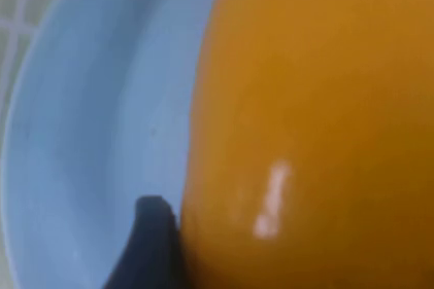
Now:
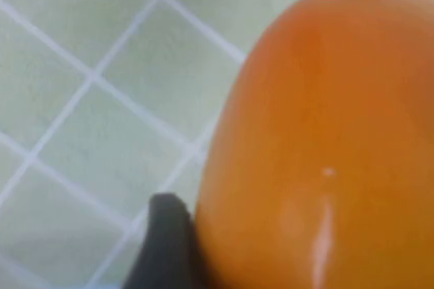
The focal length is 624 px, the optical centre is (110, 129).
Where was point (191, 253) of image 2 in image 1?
on the gripper
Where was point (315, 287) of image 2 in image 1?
moved
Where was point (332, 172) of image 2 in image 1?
moved
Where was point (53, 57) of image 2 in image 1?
out of view
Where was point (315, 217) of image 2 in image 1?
moved
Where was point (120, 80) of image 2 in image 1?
out of view
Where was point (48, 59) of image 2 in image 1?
out of view
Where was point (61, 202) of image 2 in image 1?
out of view
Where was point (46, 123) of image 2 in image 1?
out of view
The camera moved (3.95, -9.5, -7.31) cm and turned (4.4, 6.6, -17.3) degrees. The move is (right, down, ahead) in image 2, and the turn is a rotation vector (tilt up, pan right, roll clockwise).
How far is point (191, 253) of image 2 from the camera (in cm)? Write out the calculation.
Match in image 1: it moves with the camera, so can't triangulate
Estimated depth: about 9.2 cm
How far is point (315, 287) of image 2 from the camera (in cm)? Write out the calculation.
Match in image 1: it moved, so can't triangulate
Estimated depth: about 8.8 cm
